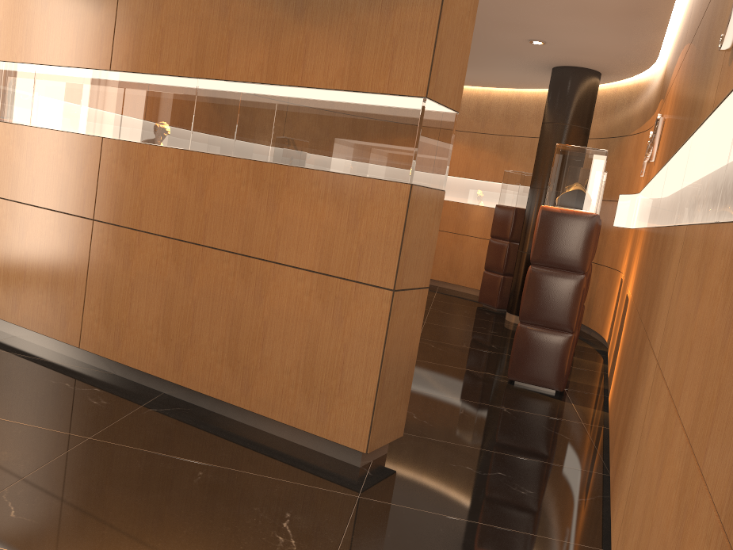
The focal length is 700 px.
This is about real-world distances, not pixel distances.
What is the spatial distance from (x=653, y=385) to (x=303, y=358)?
1.75 m

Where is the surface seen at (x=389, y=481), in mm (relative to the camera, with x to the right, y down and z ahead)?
(113, 1017, 3451)

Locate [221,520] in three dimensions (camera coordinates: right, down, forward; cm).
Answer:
(-58, 98, 280)

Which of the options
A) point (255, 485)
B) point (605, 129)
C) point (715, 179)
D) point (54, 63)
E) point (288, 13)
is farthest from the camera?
point (605, 129)

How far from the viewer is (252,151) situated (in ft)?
12.4

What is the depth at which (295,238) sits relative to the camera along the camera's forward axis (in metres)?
3.66

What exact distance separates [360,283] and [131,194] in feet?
5.45

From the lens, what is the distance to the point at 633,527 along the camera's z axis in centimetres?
230

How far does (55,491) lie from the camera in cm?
282

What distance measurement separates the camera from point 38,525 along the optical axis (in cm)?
255

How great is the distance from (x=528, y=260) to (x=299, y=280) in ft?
19.5

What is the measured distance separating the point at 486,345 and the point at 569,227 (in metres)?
2.10

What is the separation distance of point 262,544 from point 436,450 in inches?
60.8

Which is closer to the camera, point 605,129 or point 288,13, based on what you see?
point 288,13

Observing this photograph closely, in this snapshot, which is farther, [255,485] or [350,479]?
[350,479]

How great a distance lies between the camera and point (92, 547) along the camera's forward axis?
247 cm

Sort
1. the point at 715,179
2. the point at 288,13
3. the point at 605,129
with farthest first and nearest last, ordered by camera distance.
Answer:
the point at 605,129, the point at 288,13, the point at 715,179

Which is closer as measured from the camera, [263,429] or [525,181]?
[263,429]

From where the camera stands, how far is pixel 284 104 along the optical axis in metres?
3.68

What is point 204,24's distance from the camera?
3925mm

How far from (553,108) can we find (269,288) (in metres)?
6.29

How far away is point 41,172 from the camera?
463 centimetres

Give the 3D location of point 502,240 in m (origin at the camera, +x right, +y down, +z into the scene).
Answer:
(1.95, -0.49, 10.04)
